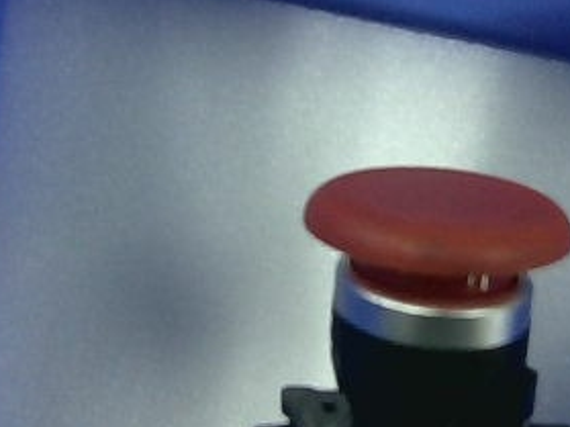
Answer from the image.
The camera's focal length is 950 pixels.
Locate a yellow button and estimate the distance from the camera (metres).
This image doesn't seem to have a yellow button in it.
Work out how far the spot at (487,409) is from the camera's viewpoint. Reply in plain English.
Looking through the camera, the spot at (487,409) is about 0.136 m away.
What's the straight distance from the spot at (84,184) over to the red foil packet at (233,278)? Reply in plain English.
I can't answer that: there isn't a red foil packet in the photo.
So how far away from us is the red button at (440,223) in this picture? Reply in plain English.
The red button at (440,223) is at a depth of 0.132 m.
